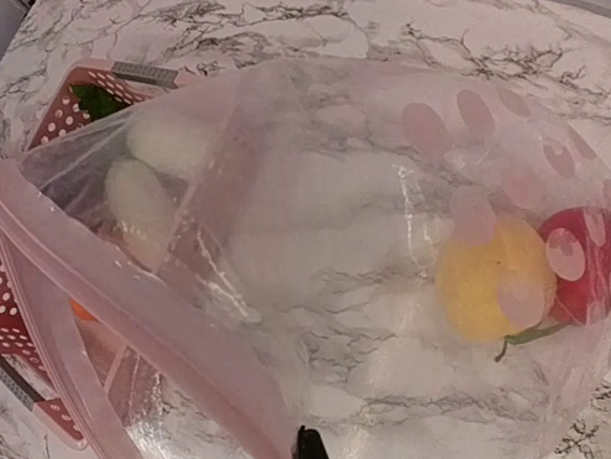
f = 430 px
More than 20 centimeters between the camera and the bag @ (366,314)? Yes.
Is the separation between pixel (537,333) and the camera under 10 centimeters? No.
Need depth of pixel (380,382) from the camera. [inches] 11.6
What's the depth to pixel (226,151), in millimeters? 339
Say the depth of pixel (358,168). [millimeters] 338
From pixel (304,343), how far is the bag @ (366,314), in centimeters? 5.1
